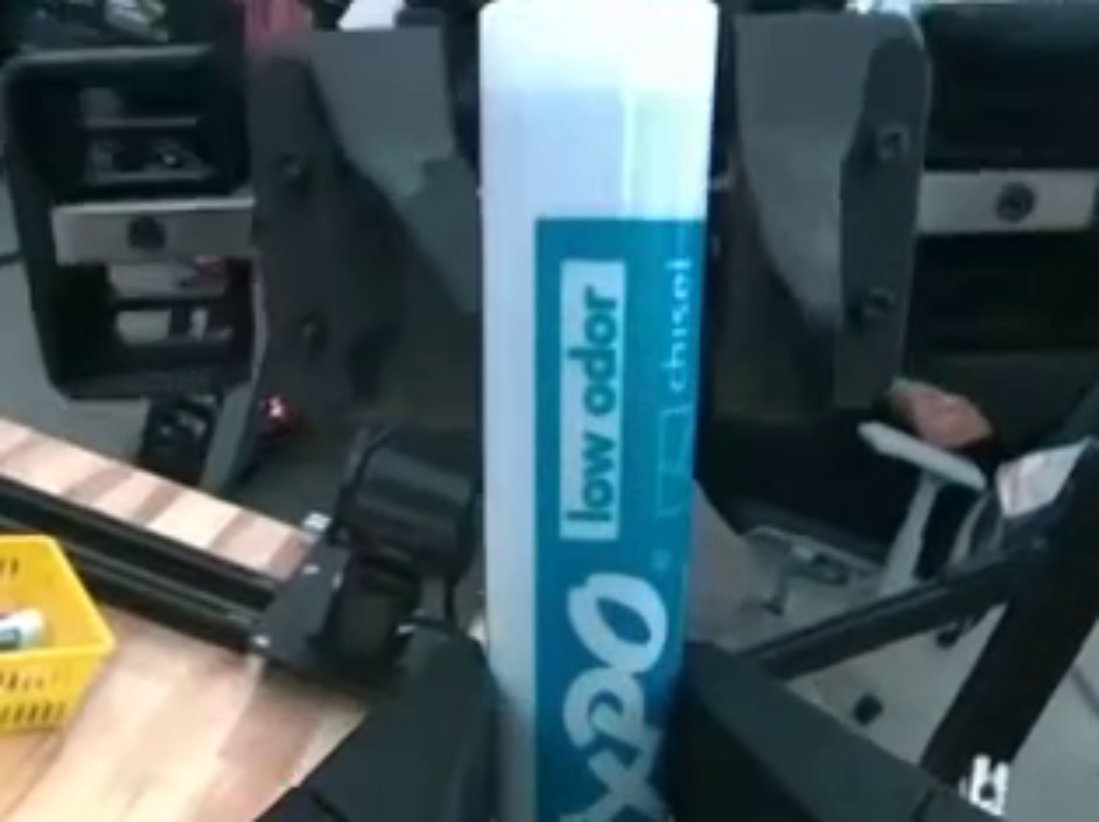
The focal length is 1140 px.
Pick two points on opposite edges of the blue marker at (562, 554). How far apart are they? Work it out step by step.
Actual span ≈ 1.6 cm
Opposite edges: (488, 554), (684, 554)
Span in the image = 684 - 488 = 196 px
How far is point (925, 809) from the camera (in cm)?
7.2
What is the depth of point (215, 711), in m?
0.645
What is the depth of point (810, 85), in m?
0.161
